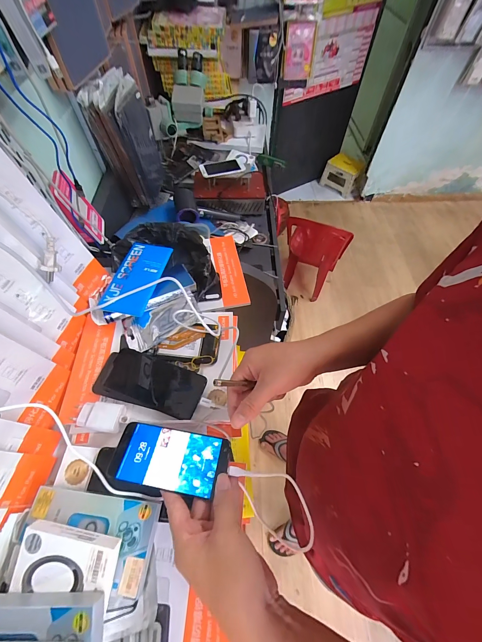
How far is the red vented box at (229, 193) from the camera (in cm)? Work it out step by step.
Opposite edges: (193, 193), (266, 193)
Actual span across the line of sight: about 26.8 cm
Span in the image = 266 - 193 = 73 px
Focal length: about 280 px
Distance = focal length * actual span / span in the image = 280 * 26.8 / 73 = 102.8 cm
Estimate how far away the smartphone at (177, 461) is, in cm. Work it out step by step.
Opposite edges: (114, 451), (227, 473)
Actual span across the line of sight: about 14.9 cm
Span in the image = sqrt((227 - 114)^2 + (473 - 451)^2) = 115 px
Distance = focal length * actual span / span in the image = 280 * 14.9 / 115 = 36.3 cm
